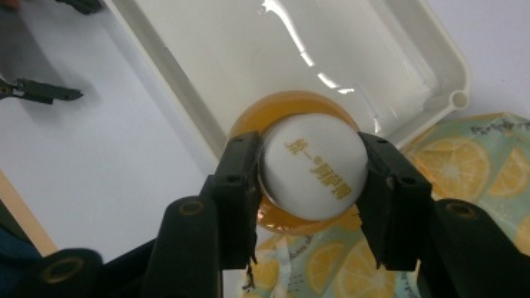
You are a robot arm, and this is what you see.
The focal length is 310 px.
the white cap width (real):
3 centimetres.
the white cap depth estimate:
9 centimetres.
